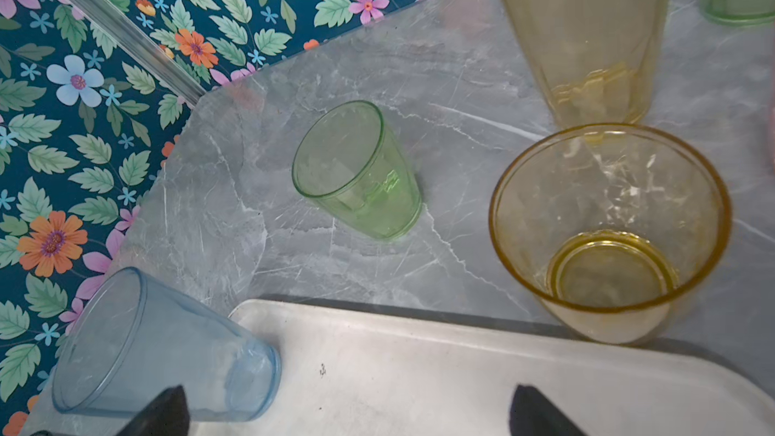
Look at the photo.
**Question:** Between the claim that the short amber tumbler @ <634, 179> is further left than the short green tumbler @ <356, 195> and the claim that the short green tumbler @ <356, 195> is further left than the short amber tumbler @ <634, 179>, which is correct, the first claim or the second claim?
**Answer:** the second claim

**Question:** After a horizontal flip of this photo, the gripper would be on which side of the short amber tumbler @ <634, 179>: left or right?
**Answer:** right

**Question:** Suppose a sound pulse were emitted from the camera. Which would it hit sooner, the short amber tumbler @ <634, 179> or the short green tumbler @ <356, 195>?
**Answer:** the short amber tumbler

